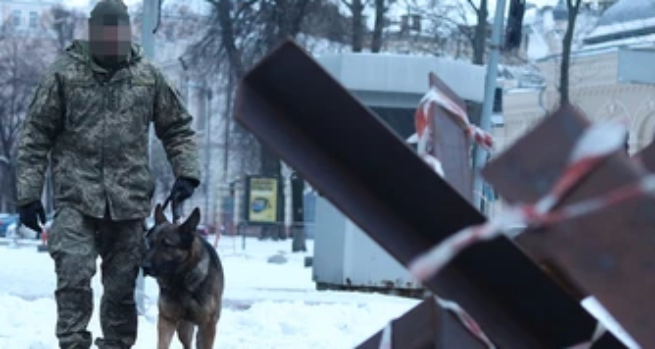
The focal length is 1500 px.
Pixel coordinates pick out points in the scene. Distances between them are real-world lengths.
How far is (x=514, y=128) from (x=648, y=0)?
56.8 feet

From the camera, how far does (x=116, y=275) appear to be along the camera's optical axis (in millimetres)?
7972

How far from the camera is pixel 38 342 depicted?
10.5m

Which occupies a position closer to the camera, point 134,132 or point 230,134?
point 134,132

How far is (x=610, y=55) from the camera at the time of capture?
64.0 metres

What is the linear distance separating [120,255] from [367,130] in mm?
5366

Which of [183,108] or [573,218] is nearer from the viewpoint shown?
[573,218]

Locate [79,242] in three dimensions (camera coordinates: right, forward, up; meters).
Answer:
(-1.28, 7.73, -0.35)

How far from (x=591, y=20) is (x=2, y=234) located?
2883cm

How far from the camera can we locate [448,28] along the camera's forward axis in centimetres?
4268

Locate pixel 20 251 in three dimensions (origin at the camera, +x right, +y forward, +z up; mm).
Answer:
(-7288, 35483, -1842)

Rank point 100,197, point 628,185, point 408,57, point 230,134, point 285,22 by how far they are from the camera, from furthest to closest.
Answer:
point 230,134
point 285,22
point 408,57
point 100,197
point 628,185

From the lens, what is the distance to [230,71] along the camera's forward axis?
41.5 metres

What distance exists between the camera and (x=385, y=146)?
275cm

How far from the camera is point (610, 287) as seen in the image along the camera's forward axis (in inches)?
79.3

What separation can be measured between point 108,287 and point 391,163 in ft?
17.8

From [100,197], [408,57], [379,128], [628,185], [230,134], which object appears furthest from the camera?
[230,134]

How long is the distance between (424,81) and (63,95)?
446 inches

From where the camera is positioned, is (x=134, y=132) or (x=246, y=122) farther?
(x=134, y=132)

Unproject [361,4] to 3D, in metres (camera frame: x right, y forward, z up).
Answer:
(0.94, 41.54, 4.68)

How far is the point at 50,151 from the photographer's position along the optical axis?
26.2ft

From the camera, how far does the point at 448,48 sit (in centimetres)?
4824
